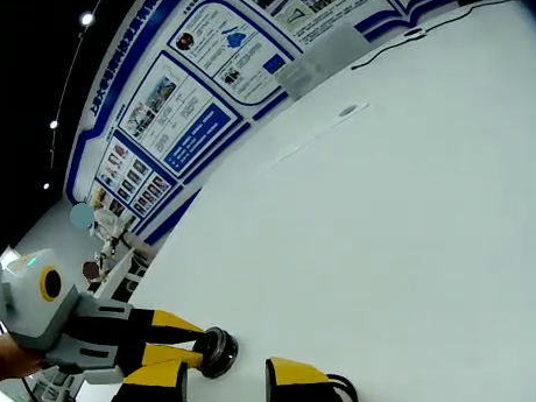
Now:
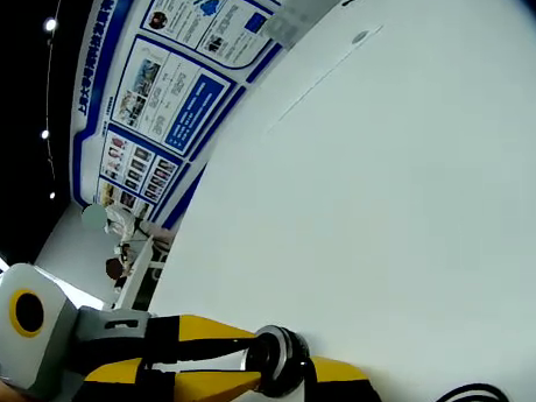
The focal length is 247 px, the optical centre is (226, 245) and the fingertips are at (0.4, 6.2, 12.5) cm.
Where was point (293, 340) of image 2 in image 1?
[228, 340]
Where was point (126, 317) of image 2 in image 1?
[115, 305]
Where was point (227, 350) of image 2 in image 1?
[183, 337]
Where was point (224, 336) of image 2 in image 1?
[183, 327]
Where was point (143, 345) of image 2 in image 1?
[126, 325]
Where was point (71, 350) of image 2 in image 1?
[70, 320]
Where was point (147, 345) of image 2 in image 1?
[128, 325]
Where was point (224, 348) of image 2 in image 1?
[181, 335]
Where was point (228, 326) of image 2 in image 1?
[187, 322]
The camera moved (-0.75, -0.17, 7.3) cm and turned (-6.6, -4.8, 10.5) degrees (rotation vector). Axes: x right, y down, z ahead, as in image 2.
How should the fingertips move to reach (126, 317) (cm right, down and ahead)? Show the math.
In image 1: (115, 305)
Lens distortion: too large to triangulate
Depth by eye: about 15.4 cm
Right of the camera: about -6.8 cm
Down from the camera: about 4.9 cm
Offset = (right, down, depth) - fingertips = (-6.8, 4.9, 15.4) - (0.4, 6.2, 12.5) = (-7.2, -1.3, 2.9) cm
Between the fingers? no
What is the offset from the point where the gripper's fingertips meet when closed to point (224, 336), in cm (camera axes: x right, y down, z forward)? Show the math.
In image 1: (183, 327)
Lens distortion: too large to triangulate
Depth by eye: about 14.1 cm
Right of the camera: about -0.1 cm
Down from the camera: about 5.4 cm
Offset = (right, down, depth) - fingertips = (-0.1, 5.4, 14.1) - (0.4, 6.2, 12.5) = (-0.5, -0.8, 1.6) cm
Between the fingers? no
